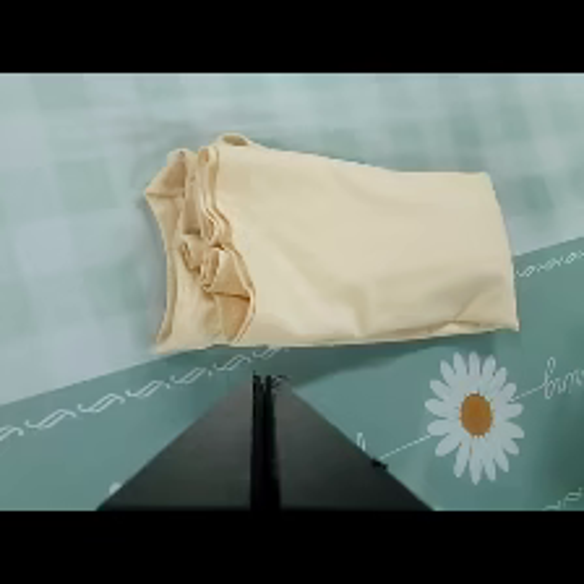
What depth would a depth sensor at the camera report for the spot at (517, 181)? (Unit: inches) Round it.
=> 26 inches from the camera.
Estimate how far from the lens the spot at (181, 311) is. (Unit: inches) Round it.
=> 18 inches, roughly.
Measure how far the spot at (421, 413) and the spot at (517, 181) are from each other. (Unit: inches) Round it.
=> roughly 11 inches
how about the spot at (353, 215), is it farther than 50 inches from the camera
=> no
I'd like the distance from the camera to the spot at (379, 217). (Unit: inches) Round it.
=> Its depth is about 21 inches.
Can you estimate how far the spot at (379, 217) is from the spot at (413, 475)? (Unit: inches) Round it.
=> I get 9 inches.
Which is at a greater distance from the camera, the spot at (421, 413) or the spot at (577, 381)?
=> The spot at (577, 381) is deeper.
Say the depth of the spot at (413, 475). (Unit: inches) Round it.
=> Looks like 21 inches.
